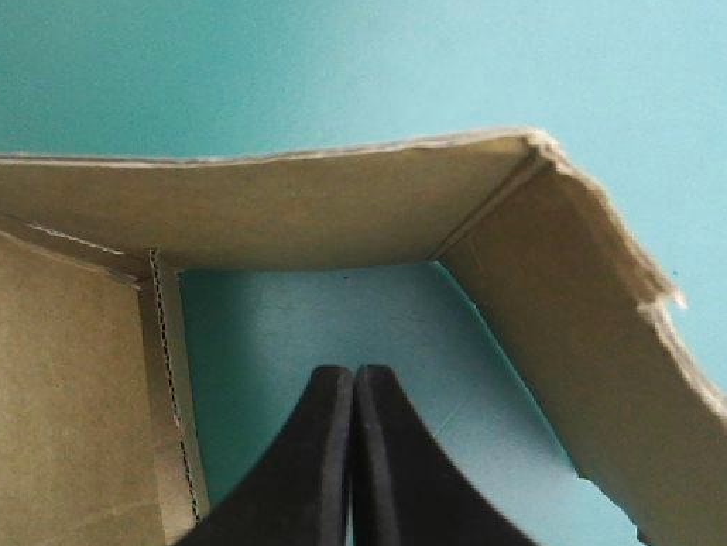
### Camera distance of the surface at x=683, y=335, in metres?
0.271 metres

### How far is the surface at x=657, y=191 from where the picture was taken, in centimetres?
27.3 centimetres

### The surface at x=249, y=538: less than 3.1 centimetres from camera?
No

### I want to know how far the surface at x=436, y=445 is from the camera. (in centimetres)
9.5 centimetres

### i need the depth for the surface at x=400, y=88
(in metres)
0.278 metres

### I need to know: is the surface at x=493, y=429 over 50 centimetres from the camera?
No

